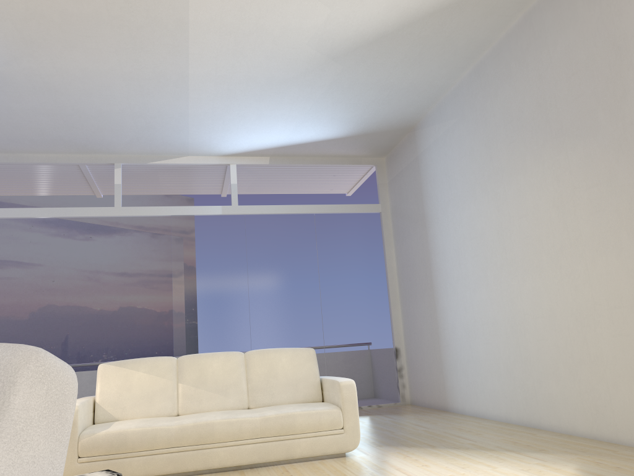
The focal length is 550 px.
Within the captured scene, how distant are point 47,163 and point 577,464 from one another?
6844mm

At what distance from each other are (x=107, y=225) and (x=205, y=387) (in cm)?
914

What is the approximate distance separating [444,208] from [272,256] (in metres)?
2.50

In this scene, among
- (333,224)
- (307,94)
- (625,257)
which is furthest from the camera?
(333,224)

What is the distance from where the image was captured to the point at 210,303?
7290 millimetres

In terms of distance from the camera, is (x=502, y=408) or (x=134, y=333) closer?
(x=502, y=408)

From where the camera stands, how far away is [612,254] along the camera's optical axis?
12.8 ft

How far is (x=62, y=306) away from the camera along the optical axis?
1151 centimetres

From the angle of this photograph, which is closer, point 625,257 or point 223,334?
point 625,257

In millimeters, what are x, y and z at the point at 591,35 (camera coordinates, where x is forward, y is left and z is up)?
(4052, -2027, 1492)

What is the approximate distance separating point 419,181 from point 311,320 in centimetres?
237

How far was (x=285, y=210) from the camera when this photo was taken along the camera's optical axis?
777 centimetres

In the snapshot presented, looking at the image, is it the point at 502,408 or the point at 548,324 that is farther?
the point at 502,408

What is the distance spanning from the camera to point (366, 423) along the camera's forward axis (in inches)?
236

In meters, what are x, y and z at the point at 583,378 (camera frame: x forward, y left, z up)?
(4.23, -2.05, -1.08)

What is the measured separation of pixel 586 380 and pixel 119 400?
12.0 feet

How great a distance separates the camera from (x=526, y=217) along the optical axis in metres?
4.88

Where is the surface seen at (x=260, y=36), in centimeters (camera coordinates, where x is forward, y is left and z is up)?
(490, 50, 180)

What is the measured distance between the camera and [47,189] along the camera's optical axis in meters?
8.33

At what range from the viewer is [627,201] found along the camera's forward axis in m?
3.76

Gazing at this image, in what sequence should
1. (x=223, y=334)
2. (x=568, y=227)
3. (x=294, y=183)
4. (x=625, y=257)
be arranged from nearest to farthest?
(x=625, y=257) → (x=568, y=227) → (x=223, y=334) → (x=294, y=183)

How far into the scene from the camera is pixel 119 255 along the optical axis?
42.1ft

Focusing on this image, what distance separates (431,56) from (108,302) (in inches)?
379
